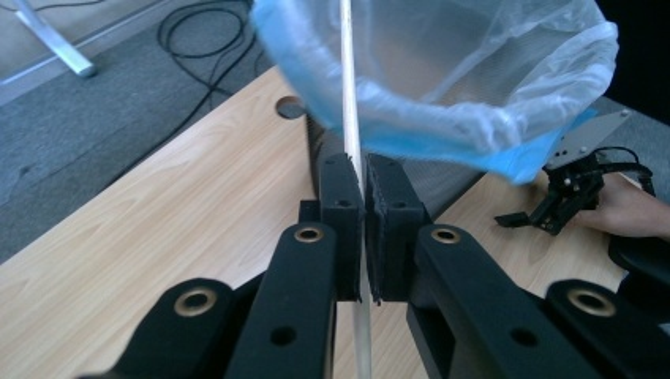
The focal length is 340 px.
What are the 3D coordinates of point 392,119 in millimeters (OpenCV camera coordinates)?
(35, -41, 203)

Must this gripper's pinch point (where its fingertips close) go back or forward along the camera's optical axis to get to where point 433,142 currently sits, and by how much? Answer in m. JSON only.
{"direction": "forward", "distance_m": 0.093}

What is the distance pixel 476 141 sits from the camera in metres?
0.200

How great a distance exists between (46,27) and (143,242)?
4.925 feet

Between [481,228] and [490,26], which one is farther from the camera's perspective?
[481,228]

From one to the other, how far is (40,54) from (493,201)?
1745 mm

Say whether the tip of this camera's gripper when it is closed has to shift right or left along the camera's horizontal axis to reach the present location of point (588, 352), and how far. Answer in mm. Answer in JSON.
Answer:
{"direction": "right", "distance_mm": 29}

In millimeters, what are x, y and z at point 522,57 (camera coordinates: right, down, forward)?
(179, -124, 321)

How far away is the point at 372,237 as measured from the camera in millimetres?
94

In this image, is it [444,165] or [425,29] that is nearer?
[444,165]

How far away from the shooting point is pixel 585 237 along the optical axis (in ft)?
1.545

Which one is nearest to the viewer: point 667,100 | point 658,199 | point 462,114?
point 462,114

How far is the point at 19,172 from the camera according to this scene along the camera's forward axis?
1.142 m

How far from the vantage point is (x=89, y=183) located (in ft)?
3.736

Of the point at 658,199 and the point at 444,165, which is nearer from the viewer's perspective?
the point at 444,165

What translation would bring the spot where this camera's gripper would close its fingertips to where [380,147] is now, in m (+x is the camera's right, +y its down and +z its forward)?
(0.019, -0.033, 0.108)

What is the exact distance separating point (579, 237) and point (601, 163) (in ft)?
0.392

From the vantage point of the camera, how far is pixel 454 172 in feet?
0.970

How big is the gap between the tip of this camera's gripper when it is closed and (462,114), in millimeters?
120

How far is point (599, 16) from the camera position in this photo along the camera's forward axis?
0.256 metres

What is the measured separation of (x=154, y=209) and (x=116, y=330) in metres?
0.151

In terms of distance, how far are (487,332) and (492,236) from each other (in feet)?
1.502

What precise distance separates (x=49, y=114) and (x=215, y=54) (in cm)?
65.7

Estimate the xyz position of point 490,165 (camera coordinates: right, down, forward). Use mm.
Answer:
(94, -14, 203)

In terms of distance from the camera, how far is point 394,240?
85mm

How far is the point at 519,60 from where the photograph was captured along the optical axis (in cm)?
32.4

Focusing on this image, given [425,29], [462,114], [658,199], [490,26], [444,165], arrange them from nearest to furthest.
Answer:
1. [462,114]
2. [444,165]
3. [490,26]
4. [425,29]
5. [658,199]
